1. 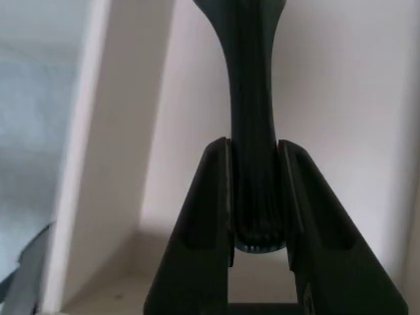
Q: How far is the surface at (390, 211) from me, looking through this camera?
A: 37.8 cm.
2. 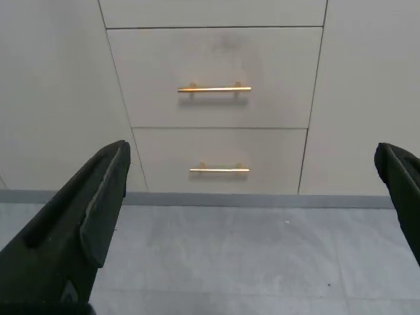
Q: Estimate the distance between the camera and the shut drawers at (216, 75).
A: 68.7 cm.
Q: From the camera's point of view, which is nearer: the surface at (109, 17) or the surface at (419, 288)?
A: The surface at (109, 17).
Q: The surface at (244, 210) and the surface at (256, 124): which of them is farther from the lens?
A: The surface at (244, 210).
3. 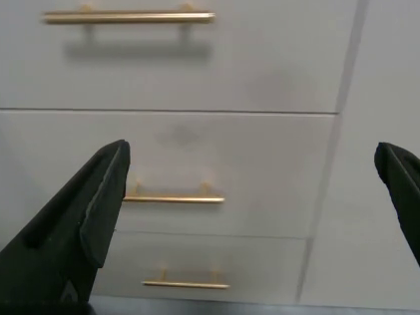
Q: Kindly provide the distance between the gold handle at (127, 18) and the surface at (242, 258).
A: 44.7 cm.
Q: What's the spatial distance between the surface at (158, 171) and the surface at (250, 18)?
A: 23.3 cm.
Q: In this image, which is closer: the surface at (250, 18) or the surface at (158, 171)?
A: The surface at (250, 18).
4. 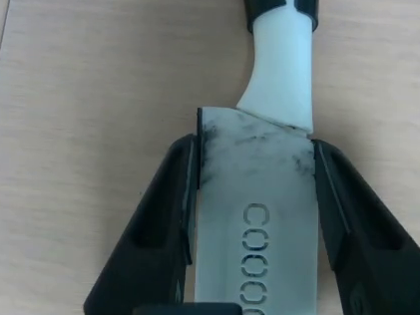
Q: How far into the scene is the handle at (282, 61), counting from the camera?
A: 13.4 cm.
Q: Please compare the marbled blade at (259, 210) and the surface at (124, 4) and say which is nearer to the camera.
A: The marbled blade at (259, 210).
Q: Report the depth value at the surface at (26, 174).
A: 14.3 cm.
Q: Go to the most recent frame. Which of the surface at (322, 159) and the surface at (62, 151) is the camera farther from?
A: The surface at (62, 151).
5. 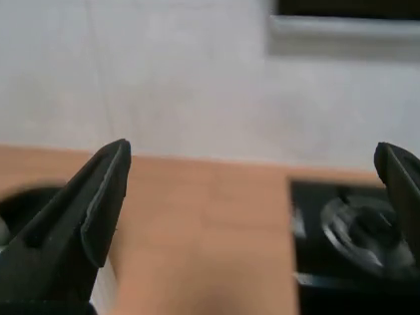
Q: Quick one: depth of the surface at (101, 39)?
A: 82.5 cm.
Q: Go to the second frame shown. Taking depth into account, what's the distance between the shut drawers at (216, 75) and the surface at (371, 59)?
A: 32.1 cm.
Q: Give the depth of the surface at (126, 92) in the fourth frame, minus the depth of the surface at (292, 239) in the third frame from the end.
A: -38.9 cm.
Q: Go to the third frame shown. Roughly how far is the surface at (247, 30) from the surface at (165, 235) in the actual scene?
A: 36.5 cm.
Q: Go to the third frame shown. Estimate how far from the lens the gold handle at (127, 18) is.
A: 28.0 cm.
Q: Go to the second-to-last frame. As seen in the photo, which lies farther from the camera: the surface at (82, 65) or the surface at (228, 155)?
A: The surface at (82, 65).
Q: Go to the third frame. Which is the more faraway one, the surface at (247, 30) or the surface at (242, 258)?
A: The surface at (242, 258).
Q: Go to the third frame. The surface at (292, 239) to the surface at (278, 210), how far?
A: 8.4 cm.
